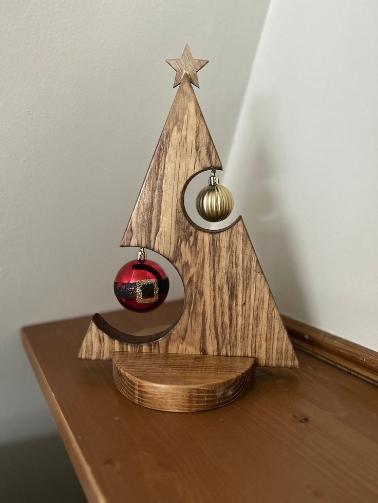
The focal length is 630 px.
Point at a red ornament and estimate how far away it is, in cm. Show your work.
Location: (141, 284)
Edge pixels: (132, 310), (149, 260)
Span in the image = √((149 − 132)² + (310 − 260)²) = 53 px
Real span ≈ 5.8 cm
Depth = focal length × real span ÷ span in the image = 630 × 5.8 ÷ 53 = 68.9 cm
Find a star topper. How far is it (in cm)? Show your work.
Location: (186, 67)
Edge pixels: (175, 86), (188, 45)
Span in the image = √((188 − 175)² + (86 − 45)²) = 43 px
Real span ≈ 4.6 cm
Depth = focal length × real span ÷ span in the image = 630 × 4.6 ÷ 43 = 67.4 cm
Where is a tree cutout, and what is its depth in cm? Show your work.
Location: (198, 259)
Edge pixels: (184, 72), (219, 353)
Span in the image = √((219 − 184)² + (353 − 72)²) = 283 px
Real span ≈ 30.6 cm
Depth = focal length × real span ÷ span in the image = 630 × 30.6 ÷ 283 = 68.1 cm
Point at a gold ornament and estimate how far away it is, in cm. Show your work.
Location: (214, 200)
Edge pixels: (213, 169), (214, 221)
Span in the image = √((214 − 213)² + (221 − 169)²) = 52 px
Real span ≈ 5.7 cm
Depth = focal length × real span ÷ span in the image = 630 × 5.7 ÷ 52 = 69.1 cm
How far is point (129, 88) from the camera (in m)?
0.772
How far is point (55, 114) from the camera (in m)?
0.743
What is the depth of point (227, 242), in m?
0.680
